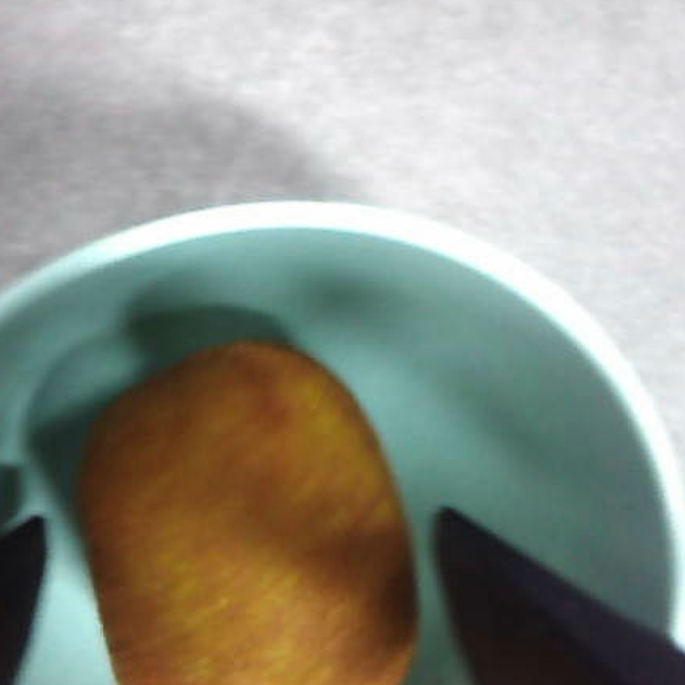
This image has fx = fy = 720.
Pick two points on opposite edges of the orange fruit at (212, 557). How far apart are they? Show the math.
Real size ≈ 5.1 cm
Endpoints: (95, 584), (405, 513)
Size in pixels = sqrt((405 - 95)^2 + (584 - 513)^2) = 318 px
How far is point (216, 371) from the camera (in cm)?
11.3
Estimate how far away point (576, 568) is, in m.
0.117
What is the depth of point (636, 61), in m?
0.151
